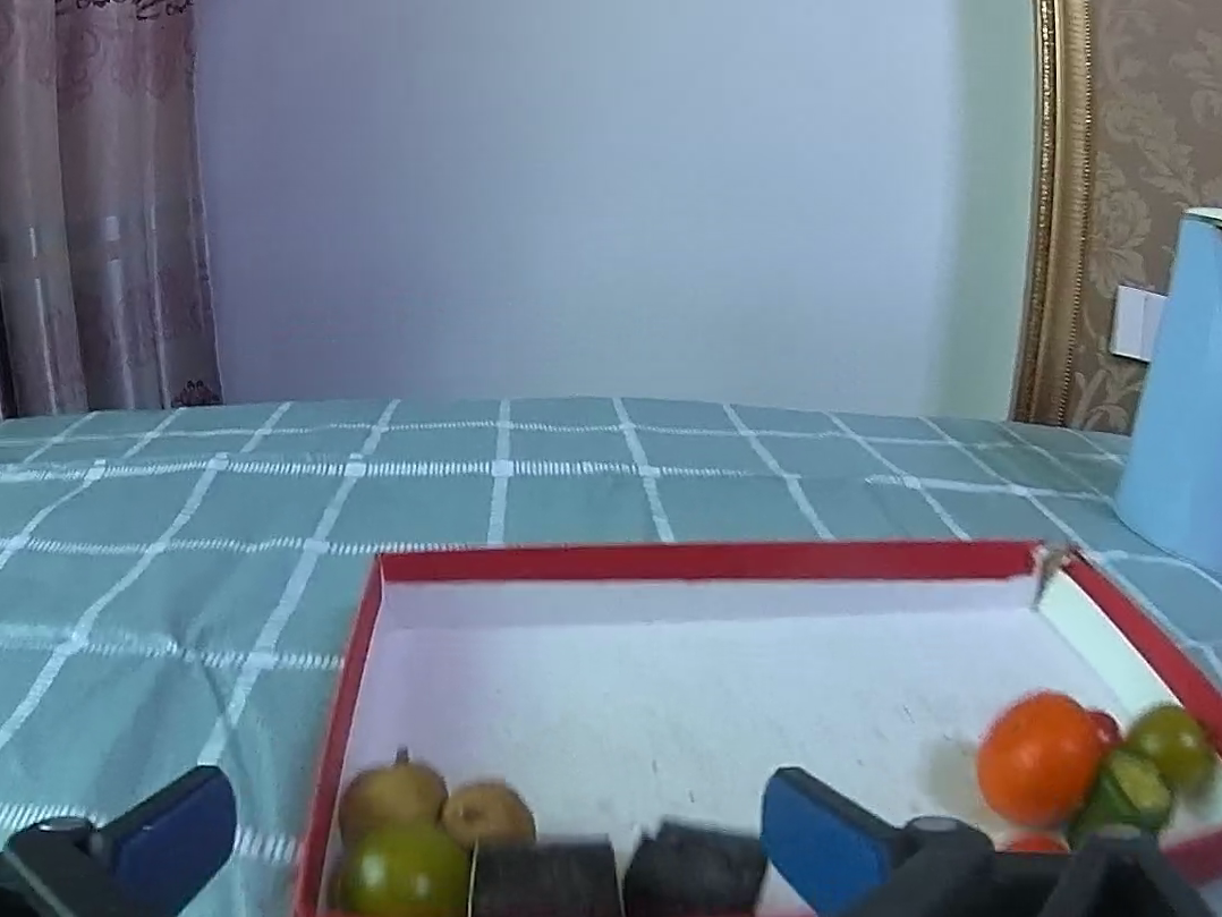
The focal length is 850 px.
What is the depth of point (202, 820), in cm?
12.3
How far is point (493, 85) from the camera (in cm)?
101.1
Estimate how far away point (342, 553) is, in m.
0.41
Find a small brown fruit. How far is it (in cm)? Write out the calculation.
Position in the image: (486, 814)
Endpoints: (441, 819), (529, 808)
Size in pixels = √((529 − 441)² + (819 − 808)²) = 89 px
Actual size ≈ 2.3 cm
Depth = focal length × actual size / size in pixels = 850 × 2.3 / 89 = 22.0 cm
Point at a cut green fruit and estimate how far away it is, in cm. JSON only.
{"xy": [1125, 792], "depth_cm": 19.6}
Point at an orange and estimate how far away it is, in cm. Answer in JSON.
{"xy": [1041, 773], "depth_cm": 21.2}
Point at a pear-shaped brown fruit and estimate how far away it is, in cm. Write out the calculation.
Position in the image: (391, 797)
Endpoints: (337, 813), (444, 783)
Size in pixels = √((444 − 337)² + (813 − 783)²) = 111 px
Actual size ≈ 3.0 cm
Depth = focal length × actual size / size in pixels = 850 × 3.0 / 111 = 23.0 cm
